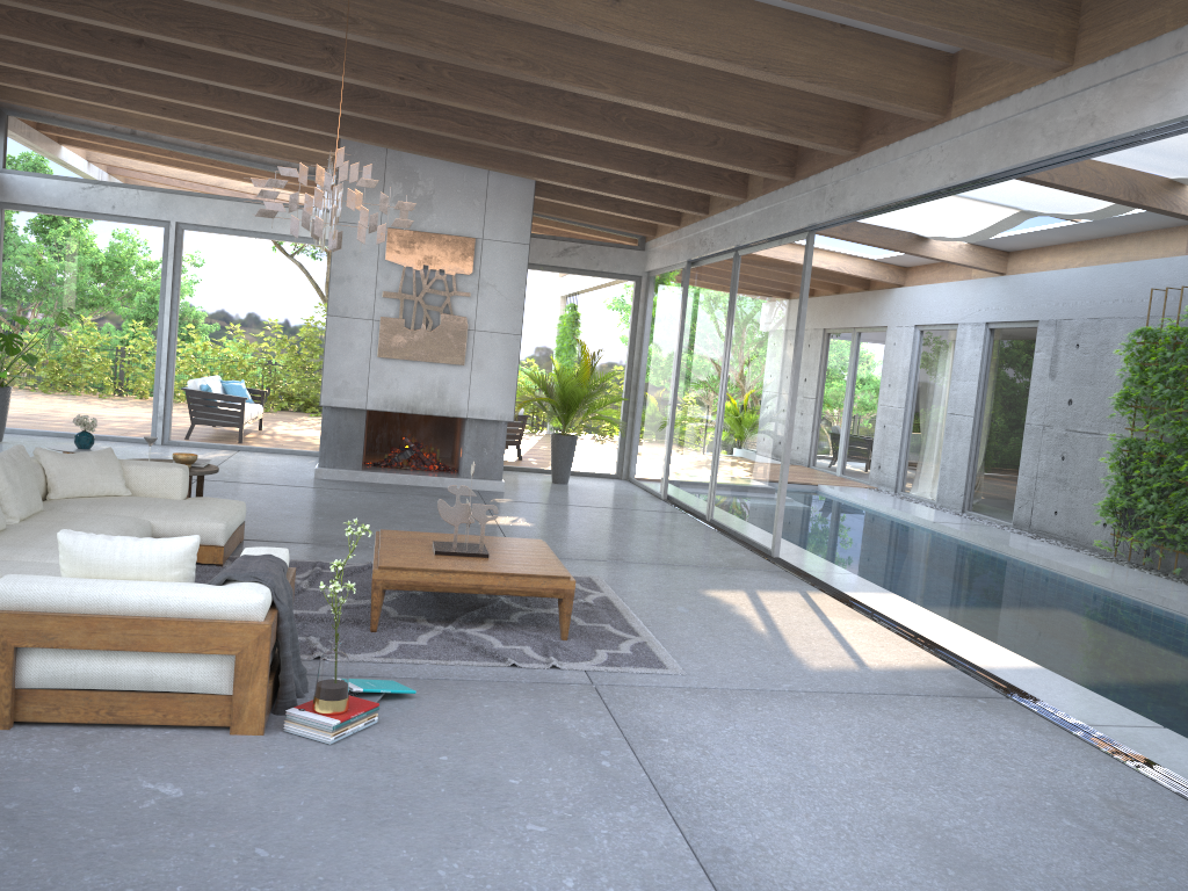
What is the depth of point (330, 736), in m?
3.91
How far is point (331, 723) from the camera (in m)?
3.92
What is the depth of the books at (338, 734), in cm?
391.6
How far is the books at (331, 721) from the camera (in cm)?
392.0
